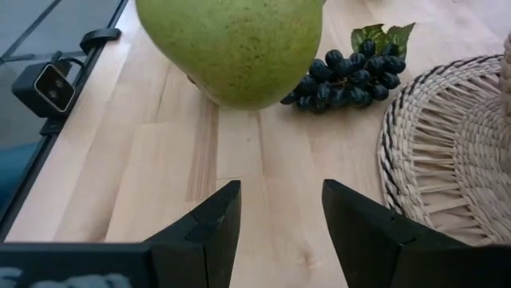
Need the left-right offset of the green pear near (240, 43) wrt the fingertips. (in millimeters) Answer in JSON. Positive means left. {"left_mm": 15}
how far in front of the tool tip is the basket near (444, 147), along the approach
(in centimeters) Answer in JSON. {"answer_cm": 12.7}
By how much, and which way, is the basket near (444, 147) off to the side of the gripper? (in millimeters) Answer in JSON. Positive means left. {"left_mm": -164}
